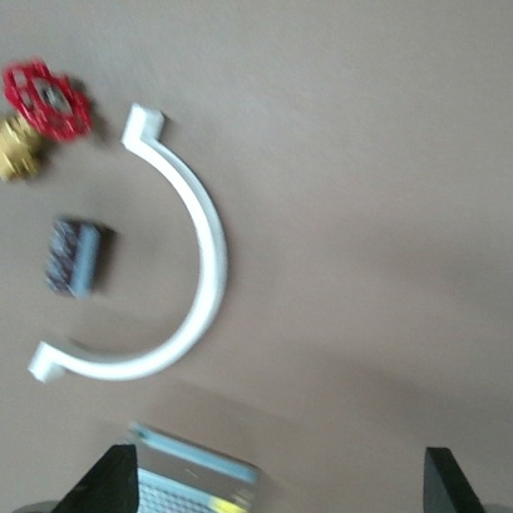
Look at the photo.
Measured sideways from the fingers, the position of the red handwheel at (44, 98) is 14 cm left.
To be level with the red handwheel at (44, 98), the gripper must still advance 13 cm.
